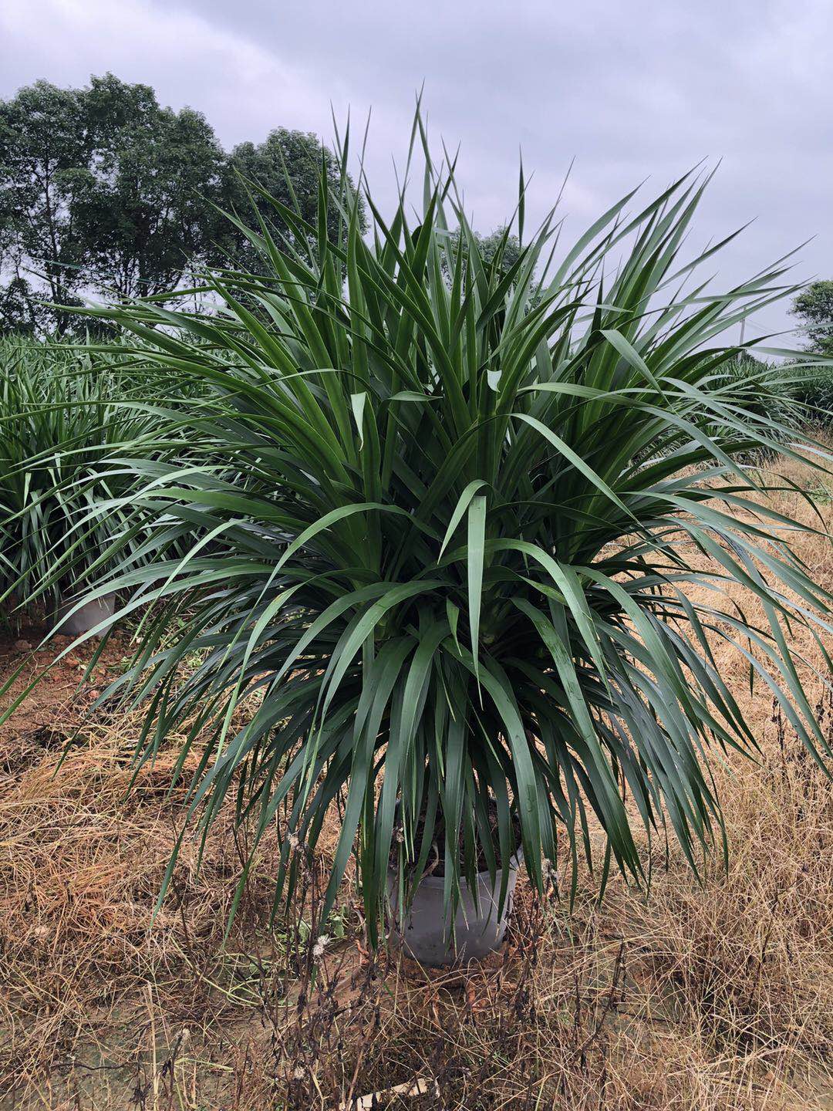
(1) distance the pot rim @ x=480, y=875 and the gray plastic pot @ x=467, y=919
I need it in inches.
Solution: Around 4.4in.
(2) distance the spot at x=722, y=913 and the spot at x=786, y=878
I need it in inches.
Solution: Around 11.9in.
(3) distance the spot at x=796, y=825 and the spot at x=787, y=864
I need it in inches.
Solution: Around 10.8in.
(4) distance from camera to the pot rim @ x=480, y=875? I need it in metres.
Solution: Around 2.206m.
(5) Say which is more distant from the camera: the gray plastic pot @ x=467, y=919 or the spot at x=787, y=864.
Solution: The spot at x=787, y=864.
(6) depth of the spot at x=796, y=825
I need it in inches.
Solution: Around 113.0in.
